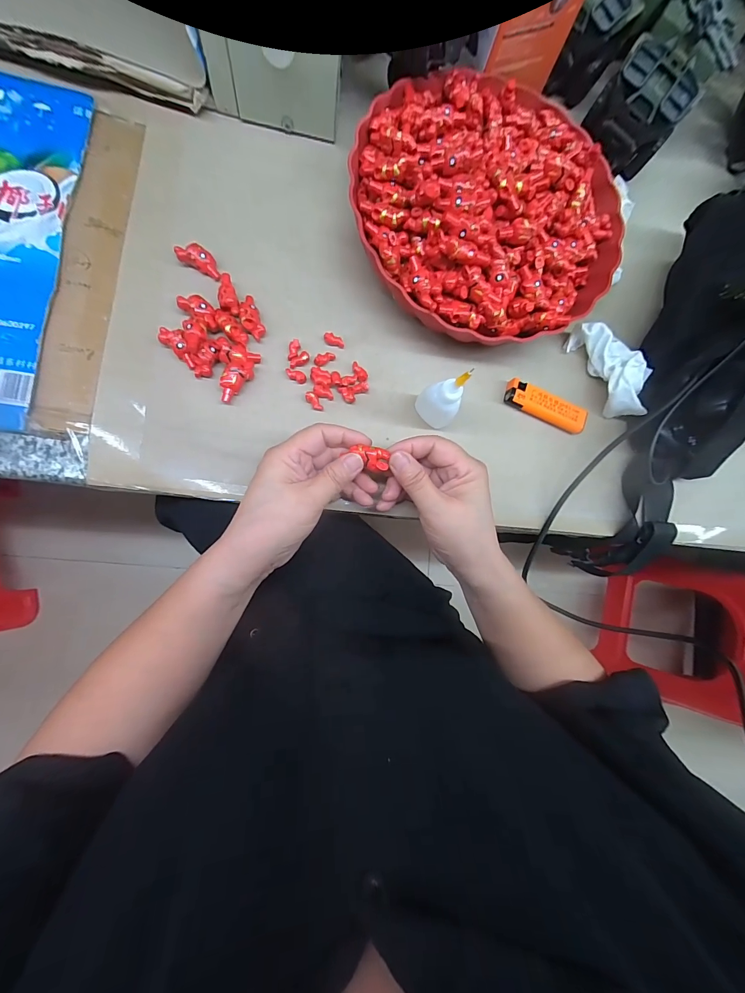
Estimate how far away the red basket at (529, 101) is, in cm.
30.7
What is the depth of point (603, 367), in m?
0.319
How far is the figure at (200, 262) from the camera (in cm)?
29.9
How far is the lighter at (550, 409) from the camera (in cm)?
33.3
